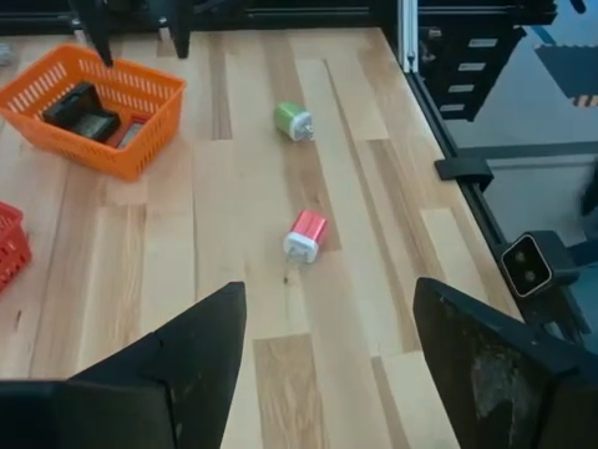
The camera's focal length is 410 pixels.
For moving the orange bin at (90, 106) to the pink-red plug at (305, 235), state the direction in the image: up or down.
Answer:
Down
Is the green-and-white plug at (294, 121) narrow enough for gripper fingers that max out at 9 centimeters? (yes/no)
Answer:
Yes
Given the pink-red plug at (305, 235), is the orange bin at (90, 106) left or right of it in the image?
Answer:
Left
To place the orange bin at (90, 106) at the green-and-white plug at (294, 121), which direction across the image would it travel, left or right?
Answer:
Right
